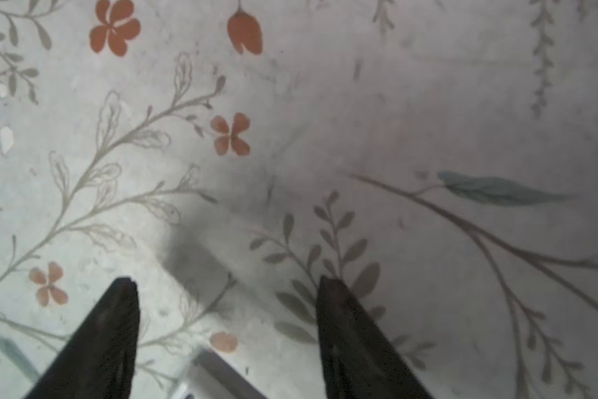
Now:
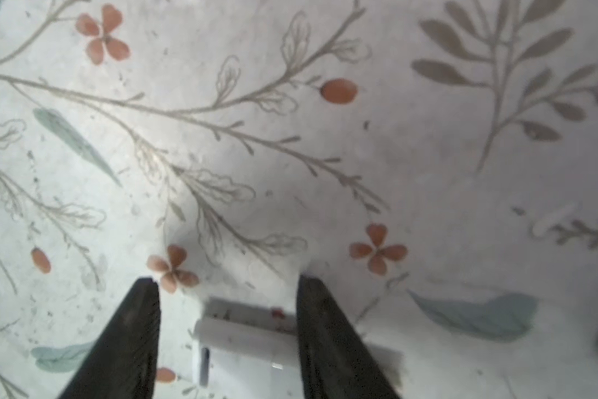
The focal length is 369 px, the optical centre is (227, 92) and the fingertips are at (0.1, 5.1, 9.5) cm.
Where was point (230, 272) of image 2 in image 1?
out of view
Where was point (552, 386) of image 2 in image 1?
out of view
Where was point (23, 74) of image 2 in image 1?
out of view
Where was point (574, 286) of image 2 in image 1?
out of view
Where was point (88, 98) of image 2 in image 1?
[36, 332]
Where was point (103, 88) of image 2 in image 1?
[48, 325]
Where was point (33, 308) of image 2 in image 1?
out of view
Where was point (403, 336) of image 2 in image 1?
out of view
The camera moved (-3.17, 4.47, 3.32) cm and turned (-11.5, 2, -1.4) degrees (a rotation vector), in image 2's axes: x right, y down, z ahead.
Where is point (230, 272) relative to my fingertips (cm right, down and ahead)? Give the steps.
Match in image 1: out of view, so can't triangulate
Depth ≈ 10.0 cm
Right of the camera ≈ 0.1 cm
Down from the camera ≈ 4.5 cm
Offset = (right, down, depth) − fingertips = (0.1, 4.5, 10.0) − (0.1, 5.1, 9.5) = (0.0, -0.6, 0.5) cm
Between the fingers? maybe
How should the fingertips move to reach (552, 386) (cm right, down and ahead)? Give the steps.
Match in image 1: out of view, so can't triangulate
Depth ≈ 9.0 cm
Right of the camera ≈ 7.9 cm
Down from the camera ≈ 6.7 cm
Offset = (right, down, depth) − fingertips = (7.9, 6.7, 9.0) − (0.1, 5.1, 9.5) = (7.8, 1.6, -0.5) cm
Between the fingers? no
